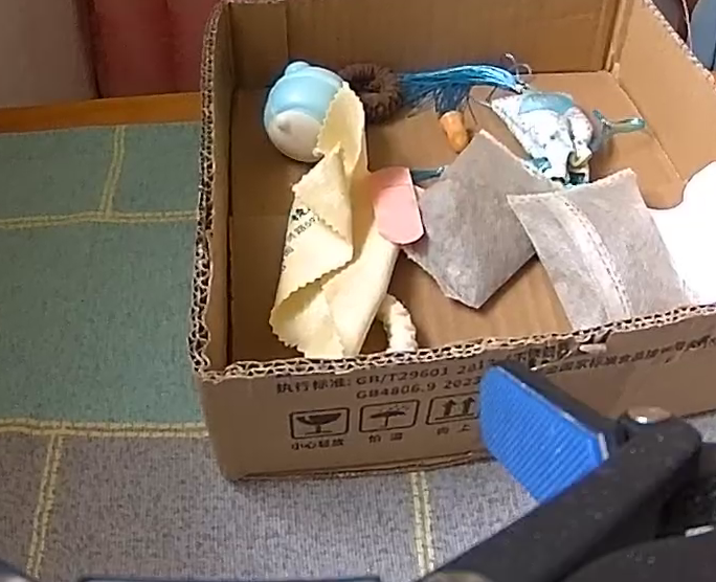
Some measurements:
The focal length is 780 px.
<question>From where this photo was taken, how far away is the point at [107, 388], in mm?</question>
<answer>322 millimeters</answer>
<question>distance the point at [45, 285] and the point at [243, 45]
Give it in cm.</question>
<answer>17.1 centimeters</answer>
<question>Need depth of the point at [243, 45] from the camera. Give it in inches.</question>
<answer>16.3 inches</answer>
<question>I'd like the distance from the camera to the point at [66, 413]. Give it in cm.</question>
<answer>31.3 centimeters</answer>
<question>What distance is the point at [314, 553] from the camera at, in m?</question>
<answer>0.281 meters</answer>
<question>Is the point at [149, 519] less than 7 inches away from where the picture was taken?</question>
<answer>no</answer>
